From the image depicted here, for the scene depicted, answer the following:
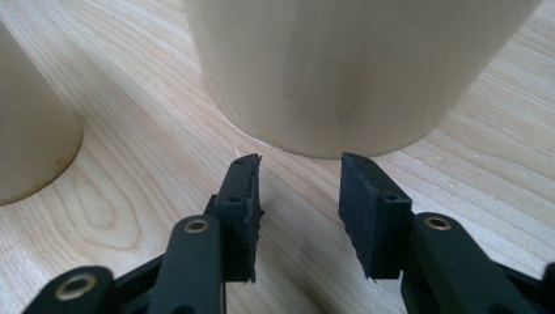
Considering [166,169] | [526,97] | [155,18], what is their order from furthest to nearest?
[155,18] > [526,97] > [166,169]

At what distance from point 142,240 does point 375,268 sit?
0.08 meters

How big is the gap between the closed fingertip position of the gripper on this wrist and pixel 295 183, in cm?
0.6

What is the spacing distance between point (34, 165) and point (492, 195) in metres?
0.18

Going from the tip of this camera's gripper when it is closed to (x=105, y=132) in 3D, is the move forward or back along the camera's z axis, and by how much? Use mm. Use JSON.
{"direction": "forward", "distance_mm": 18}

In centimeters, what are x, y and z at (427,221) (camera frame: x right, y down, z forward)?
(3.4, 1.5, 6.4)

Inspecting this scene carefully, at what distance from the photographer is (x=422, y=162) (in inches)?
4.76

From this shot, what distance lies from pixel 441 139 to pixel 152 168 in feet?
0.42

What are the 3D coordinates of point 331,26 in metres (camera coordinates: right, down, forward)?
(0.014, -0.034, 0.074)

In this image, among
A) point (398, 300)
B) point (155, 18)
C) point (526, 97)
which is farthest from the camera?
point (155, 18)

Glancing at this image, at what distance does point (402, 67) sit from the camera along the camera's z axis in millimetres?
84

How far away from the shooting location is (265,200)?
0.11 meters

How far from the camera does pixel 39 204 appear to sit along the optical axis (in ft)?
0.37

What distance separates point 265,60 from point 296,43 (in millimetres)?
14

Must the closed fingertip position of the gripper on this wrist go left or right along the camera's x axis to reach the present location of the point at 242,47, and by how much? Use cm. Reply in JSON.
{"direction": "left", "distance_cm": 2.0}

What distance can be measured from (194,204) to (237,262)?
49 millimetres

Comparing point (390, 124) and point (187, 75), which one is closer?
point (390, 124)

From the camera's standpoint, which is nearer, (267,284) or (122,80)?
(267,284)

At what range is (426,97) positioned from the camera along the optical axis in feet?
0.33

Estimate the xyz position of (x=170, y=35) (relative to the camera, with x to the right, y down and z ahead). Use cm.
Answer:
(-6.3, -7.2, 16.9)

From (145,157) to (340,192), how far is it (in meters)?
0.08

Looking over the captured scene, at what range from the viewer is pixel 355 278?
9.7 cm

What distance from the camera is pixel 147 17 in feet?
0.59

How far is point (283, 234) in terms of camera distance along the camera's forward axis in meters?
0.10

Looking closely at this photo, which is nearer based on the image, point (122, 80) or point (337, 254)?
point (337, 254)

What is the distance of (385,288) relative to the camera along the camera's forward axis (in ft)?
0.31

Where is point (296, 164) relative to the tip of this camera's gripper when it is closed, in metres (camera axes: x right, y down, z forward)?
(-0.001, -0.003, 0.009)
